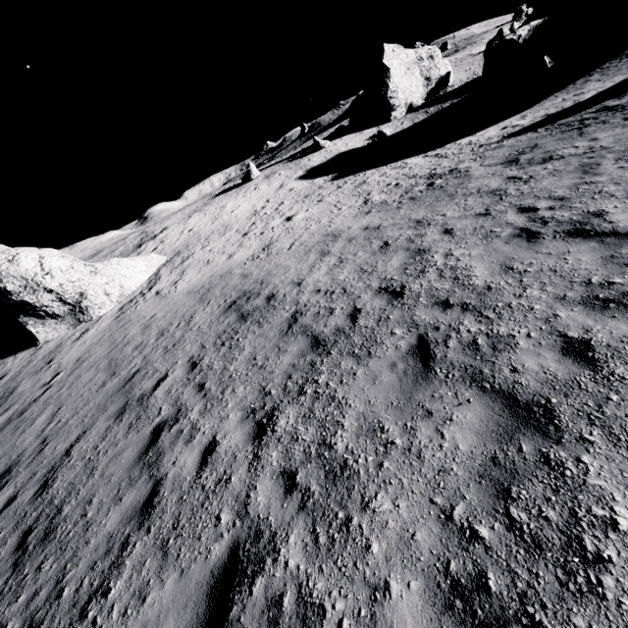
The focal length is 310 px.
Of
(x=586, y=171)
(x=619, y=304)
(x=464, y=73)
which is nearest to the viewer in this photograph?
(x=619, y=304)

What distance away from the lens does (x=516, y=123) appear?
66.7ft

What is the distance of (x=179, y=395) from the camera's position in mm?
7777

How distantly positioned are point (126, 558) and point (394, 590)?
3994mm

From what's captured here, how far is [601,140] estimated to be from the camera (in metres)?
9.93

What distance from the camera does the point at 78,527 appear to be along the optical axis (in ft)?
18.4

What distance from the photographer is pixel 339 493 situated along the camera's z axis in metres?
3.87

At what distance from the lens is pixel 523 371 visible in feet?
13.3

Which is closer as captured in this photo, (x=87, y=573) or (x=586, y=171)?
(x=87, y=573)

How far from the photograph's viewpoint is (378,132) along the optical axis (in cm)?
3559

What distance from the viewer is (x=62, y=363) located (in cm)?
1436

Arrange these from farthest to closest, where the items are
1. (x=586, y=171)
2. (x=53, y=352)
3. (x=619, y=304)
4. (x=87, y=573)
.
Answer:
(x=53, y=352), (x=586, y=171), (x=87, y=573), (x=619, y=304)

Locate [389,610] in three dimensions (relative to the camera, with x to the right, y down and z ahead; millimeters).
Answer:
(657, 2598, 2748)

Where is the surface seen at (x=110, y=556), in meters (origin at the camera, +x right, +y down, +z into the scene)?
(-3.06, 3.65, 4.72)

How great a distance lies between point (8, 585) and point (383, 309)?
27.1 feet

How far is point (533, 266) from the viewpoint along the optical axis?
19.0 ft

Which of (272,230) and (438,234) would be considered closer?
(438,234)

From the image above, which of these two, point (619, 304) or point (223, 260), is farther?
point (223, 260)

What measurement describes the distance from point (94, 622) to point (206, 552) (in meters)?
1.65

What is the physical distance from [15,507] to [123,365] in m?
4.88

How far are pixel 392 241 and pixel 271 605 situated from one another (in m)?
9.30

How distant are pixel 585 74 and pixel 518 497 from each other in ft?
105

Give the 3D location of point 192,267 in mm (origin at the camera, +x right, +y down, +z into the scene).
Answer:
(-7279, -2799, 18859)
